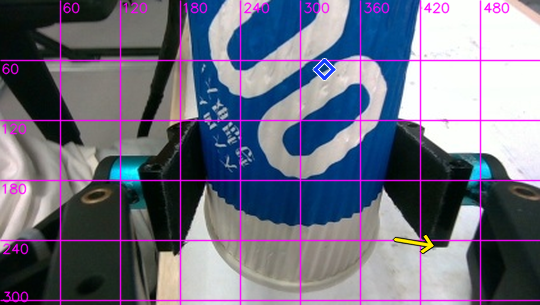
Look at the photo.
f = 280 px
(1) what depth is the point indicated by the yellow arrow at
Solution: 0.082 meters
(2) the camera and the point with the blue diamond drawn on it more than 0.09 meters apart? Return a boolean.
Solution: false
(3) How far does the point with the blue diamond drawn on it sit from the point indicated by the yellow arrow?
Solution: 0.061 meters
